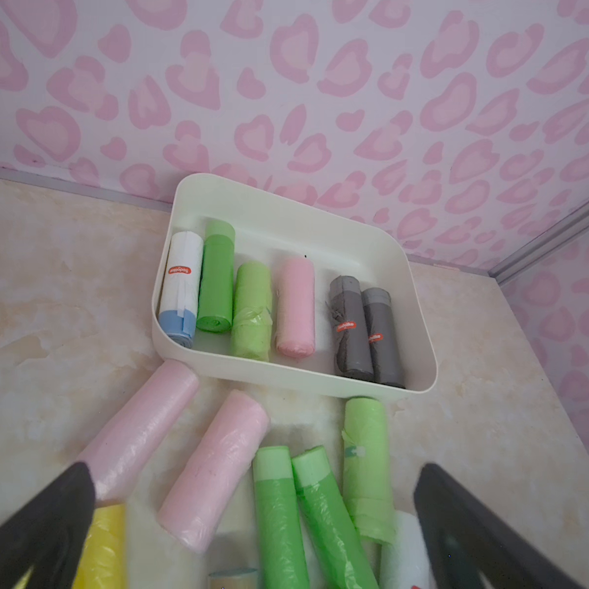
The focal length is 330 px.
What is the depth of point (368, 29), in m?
0.370
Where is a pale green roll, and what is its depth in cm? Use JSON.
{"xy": [367, 467], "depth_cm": 35.3}
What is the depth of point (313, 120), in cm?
44.5
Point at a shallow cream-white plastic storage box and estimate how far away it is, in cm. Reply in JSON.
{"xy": [281, 227], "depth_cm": 51.8}
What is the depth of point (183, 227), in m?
0.477
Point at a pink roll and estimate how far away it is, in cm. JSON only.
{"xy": [220, 461], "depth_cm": 30.6}
